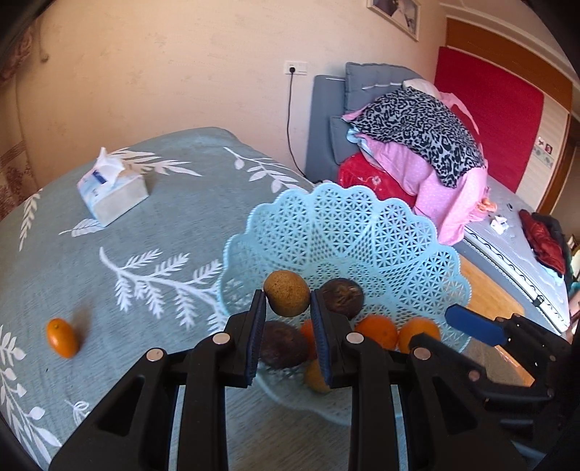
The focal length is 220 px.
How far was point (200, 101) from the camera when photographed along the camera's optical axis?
895 millimetres

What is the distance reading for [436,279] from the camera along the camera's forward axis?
18.3 centimetres

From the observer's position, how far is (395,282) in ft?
0.70

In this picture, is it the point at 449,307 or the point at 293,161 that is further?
the point at 293,161

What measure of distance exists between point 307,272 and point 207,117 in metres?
1.09

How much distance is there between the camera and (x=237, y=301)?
0.504ft

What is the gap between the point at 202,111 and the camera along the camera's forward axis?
3.064 feet

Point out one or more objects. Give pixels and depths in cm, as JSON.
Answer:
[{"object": "tissue pack", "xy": [110, 188], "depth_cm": 22.9}, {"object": "teal leaf-print tablecloth", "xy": [144, 236], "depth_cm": 23.8}, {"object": "tan round fruit", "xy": [286, 296], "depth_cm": 11.4}, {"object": "light blue lattice basket", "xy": [362, 232], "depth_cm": 23.5}]

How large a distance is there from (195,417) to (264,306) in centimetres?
7.3

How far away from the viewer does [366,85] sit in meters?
1.15

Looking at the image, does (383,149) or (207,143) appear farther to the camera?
(383,149)

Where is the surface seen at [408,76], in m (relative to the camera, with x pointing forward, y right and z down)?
(1.367, 1.077, -1.443)

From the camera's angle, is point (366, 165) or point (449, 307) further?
point (366, 165)

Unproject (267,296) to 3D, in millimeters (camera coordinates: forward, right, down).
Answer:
(118, -11, 31)

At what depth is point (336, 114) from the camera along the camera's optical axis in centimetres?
131.0

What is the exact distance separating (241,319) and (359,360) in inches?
2.09

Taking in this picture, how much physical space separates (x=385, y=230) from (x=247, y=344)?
7.91 inches

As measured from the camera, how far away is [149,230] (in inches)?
9.64
